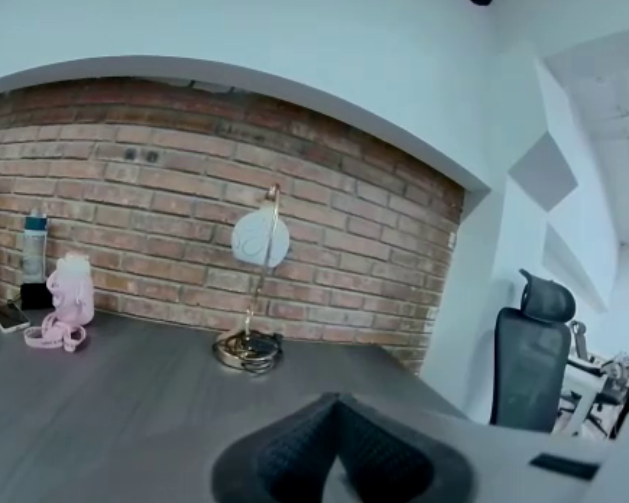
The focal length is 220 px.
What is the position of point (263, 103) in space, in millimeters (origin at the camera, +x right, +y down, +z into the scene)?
(-151, -431, 588)

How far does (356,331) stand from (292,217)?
41.8 cm

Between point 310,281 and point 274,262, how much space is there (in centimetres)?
16.4

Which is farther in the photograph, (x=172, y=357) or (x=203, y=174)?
(x=203, y=174)

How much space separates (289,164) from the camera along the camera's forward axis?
0.61 m

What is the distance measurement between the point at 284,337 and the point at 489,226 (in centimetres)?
80.1

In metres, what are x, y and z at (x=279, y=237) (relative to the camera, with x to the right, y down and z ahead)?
(-0.080, -0.032, 0.509)

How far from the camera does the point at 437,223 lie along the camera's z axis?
755 mm

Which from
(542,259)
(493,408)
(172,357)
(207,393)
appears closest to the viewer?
(207,393)

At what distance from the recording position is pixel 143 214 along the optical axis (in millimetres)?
520

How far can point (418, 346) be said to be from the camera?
756 millimetres

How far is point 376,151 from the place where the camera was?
681 millimetres

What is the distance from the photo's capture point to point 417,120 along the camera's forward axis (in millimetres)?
557

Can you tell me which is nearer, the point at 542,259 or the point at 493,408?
the point at 493,408

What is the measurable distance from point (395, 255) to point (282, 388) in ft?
1.79

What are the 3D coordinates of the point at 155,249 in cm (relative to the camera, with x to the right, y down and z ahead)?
(-42.4, -1.8, 53.0)

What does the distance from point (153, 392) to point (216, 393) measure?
0.10 metres

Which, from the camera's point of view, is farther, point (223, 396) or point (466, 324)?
point (466, 324)

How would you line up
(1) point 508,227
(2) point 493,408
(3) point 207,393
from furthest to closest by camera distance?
1. (1) point 508,227
2. (2) point 493,408
3. (3) point 207,393

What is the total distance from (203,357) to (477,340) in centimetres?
82.7

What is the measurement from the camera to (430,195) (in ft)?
2.44

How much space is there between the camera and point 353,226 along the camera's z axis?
2.194 ft

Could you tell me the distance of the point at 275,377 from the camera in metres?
0.40
